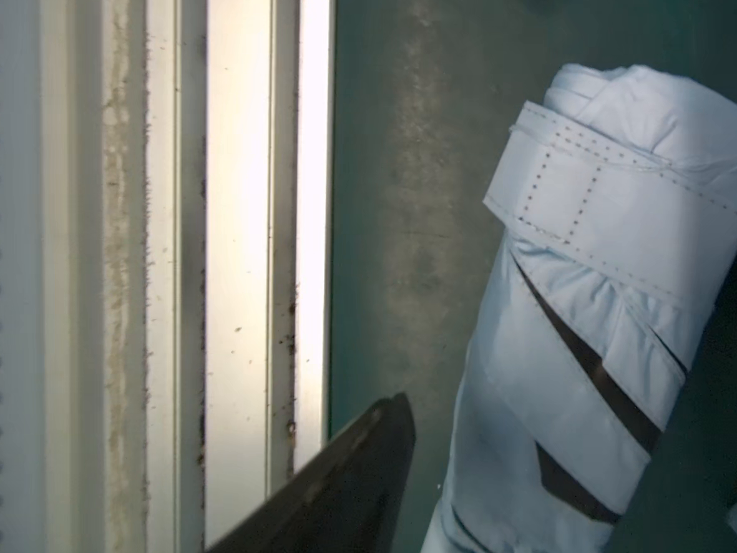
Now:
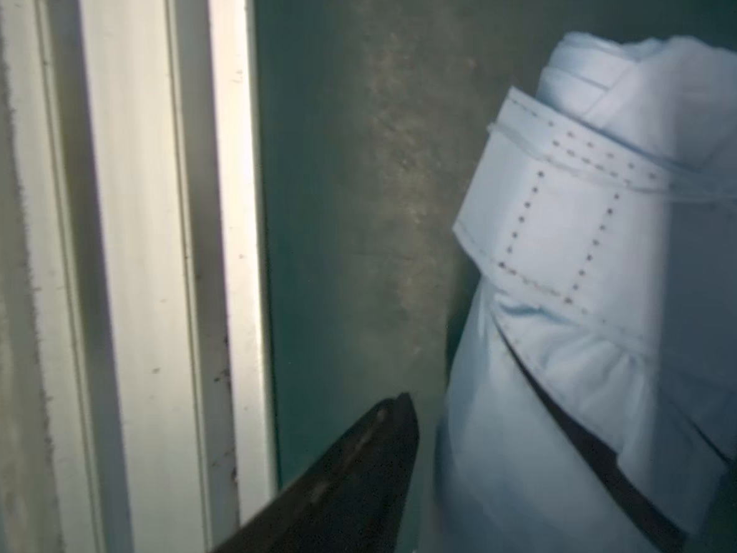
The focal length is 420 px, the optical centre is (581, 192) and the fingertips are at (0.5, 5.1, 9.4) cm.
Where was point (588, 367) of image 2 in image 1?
[580, 291]
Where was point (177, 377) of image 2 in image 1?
[254, 335]
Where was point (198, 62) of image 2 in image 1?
[290, 89]
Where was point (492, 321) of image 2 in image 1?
[513, 261]
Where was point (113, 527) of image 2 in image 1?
[189, 467]
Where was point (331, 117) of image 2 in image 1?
[387, 128]
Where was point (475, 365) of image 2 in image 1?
[500, 295]
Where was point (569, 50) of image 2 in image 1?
[566, 75]
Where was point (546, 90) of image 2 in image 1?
[550, 101]
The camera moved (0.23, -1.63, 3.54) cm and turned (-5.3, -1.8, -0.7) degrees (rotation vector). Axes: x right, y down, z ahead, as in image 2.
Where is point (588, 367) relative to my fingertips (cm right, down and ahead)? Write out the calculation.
Match in image 1: (580, 291)
Lens distortion: small
Without the rotation = (580, 291) rotated by (5.3, 1.8, 0.7) degrees = (592, 251)
Disparity in y = 251 - 367 = -116 px
Pixels from centre = 251 - 192 = 59 px
Depth = (focal length * move down - pixels from centre * move ahead) / disparity = (420 * (-1.63) - 59 * 3.54) / (-116) = (-684.6 - 208.86) / (-116) = -893.46 / (-116) = 7.7 cm
Right of the camera ~ 0.1 cm
Down from the camera ~ 3.0 cm
From the fingertips = (right, down, depth) - fingertips = (0.1, 3.0, 7.7) - (0.5, 5.1, 9.4) = (-0.4, -2.1, -1.7) cm
Would closing now pinch that exact spot? no
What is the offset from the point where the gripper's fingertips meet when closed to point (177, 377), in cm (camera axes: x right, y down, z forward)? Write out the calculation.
Match in image 1: (254, 335)
Lens distortion: small
Without the rotation = (254, 335) rotated by (5.3, 1.8, 0.7) degrees = (281, 286)
Disparity in x = 281 - 177 = 104 px
Pixels from centre = 281 - 581 = -300 px
Depth = (focal length * move right - pixels from centre * move ahead) / disparity = (420 * 0.23 - (-300) * 3.54) / 104 = (96.6 - (-1062)) / 104 = 1158.6 / 104 = 11.1 cm
Right of the camera ~ -10.7 cm
Down from the camera ~ 4.6 cm
From the fingertips = (right, down, depth) - fingertips = (-10.7, 4.6, 11.1) - (0.5, 5.1, 9.4) = (-11.2, -0.5, 1.7) cm
Would closing now pinch that exact spot? no
